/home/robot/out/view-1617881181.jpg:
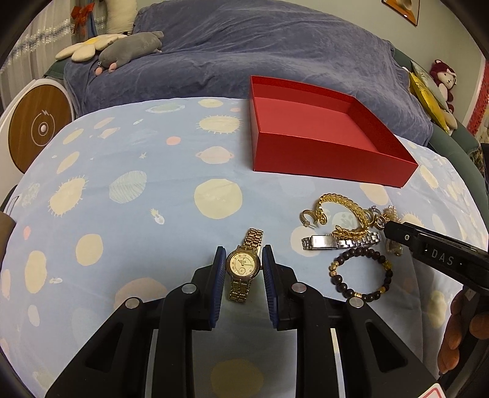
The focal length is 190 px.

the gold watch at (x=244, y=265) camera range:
12 cm.
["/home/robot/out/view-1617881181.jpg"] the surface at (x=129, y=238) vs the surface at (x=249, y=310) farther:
The surface at (x=129, y=238).
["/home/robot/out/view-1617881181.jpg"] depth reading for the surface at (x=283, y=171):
20 cm.
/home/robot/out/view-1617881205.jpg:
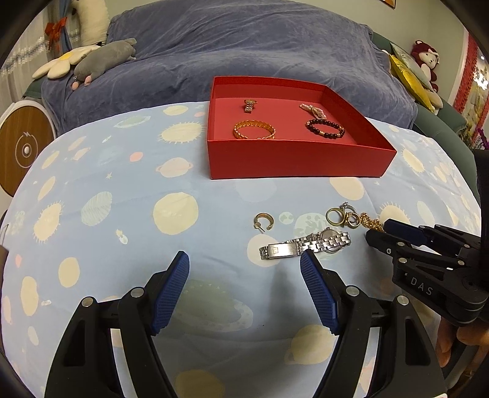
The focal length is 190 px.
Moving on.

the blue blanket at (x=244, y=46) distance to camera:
79 cm.
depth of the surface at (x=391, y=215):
19 cm.
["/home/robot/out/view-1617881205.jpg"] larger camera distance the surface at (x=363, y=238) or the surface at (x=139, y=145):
The surface at (x=139, y=145).
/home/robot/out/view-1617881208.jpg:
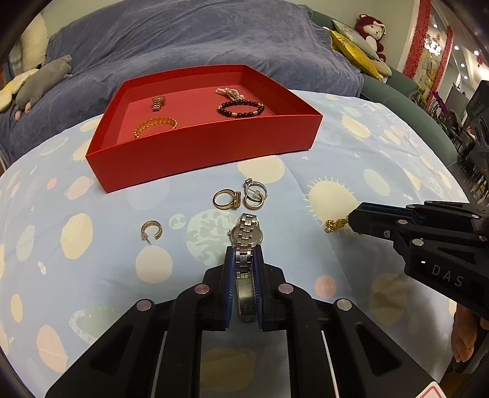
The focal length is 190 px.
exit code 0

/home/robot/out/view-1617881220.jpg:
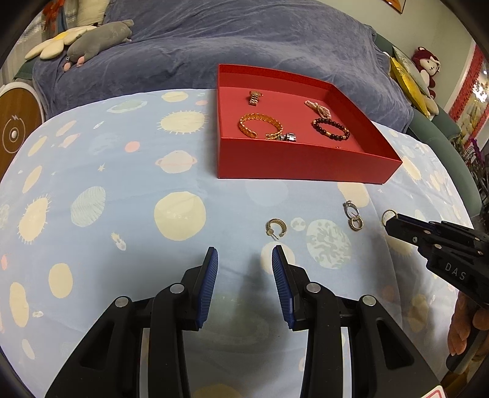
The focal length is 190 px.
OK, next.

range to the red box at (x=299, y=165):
18 cm.
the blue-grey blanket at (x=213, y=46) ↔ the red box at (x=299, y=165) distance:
75 cm.
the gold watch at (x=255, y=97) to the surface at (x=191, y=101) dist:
10 cm.
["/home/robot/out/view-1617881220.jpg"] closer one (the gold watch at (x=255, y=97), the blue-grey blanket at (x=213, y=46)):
The gold watch.
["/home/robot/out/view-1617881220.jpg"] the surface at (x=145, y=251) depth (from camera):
13 cm.
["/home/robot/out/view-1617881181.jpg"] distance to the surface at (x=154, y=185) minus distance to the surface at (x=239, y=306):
6 cm.
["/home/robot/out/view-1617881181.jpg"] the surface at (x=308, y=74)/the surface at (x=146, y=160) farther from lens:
The surface at (x=308, y=74).
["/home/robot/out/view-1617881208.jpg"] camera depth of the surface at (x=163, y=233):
14 cm.
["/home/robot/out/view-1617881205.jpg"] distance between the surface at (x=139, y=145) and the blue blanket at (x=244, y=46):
99 cm.
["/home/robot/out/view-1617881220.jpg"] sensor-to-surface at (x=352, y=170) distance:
19 cm.
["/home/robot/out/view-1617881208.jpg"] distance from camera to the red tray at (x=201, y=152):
17 cm.
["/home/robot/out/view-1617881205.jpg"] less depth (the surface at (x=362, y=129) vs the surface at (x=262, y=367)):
The surface at (x=262, y=367).
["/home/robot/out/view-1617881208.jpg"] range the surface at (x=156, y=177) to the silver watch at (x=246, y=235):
10 cm.
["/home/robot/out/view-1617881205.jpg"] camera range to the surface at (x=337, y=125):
29 cm.
